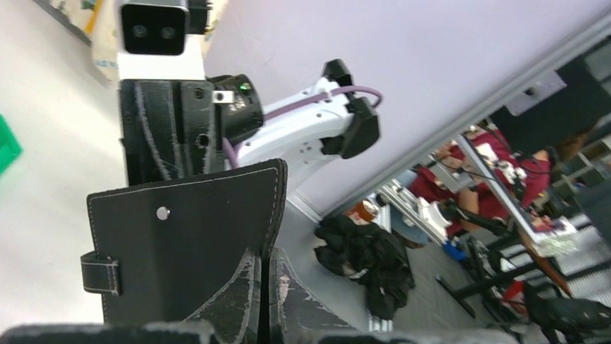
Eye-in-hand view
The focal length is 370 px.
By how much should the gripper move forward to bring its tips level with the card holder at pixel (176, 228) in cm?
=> Approx. 1.9 centimeters
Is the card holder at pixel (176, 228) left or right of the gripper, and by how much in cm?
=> Left by 4.2 centimeters
